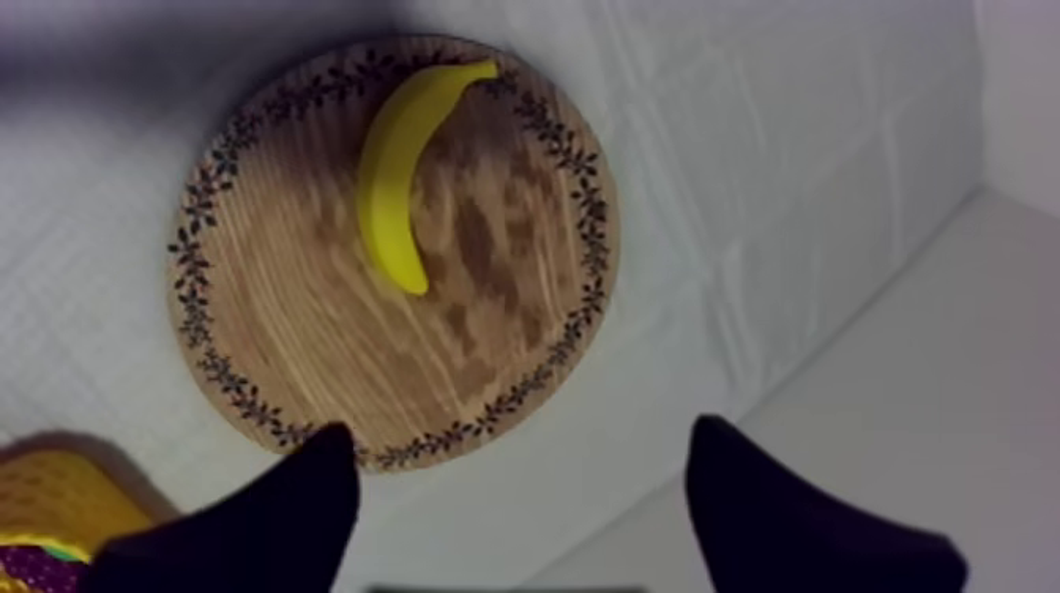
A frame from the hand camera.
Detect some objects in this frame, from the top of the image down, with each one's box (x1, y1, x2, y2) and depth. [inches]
- white tablecloth: [0, 0, 978, 590], 18.5 in
- round wooden board: [167, 36, 618, 472], 13.9 in
- yellow banana: [356, 60, 497, 295], 12.0 in
- yellow basket: [0, 451, 151, 563], 10.7 in

